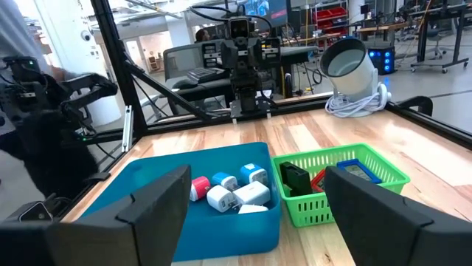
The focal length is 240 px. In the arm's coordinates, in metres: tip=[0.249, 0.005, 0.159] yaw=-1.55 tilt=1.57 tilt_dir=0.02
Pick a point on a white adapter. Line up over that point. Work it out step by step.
White adapter: pixel (253, 194)
Where the gripper would land: below the picture
Offset right in the picture ~ -0.012 m
Offset up in the picture ~ 0.207 m
Picture right, in the arm's axes = (cos(yaw), sin(yaw)) = (cos(-1.55), sin(-1.55)) = (0.021, -1.000)
Picture up, in the arm's axes = (-sin(yaw), cos(yaw)) = (1.000, 0.021)
Move = offset right * picture right + offset up * picture up = -0.012 * (0.021, -1.000) + 0.207 * (1.000, 0.021) = (0.207, 0.016) m
Target = tip + move = (0.249, 0.005) + (0.207, 0.016) = (0.456, 0.021) m
Distance to move = sqrt(0.207**2 + 0.016**2) = 0.208 m
Lined up before the move (within 0.02 m)? 0.208 >= 0.02, so no
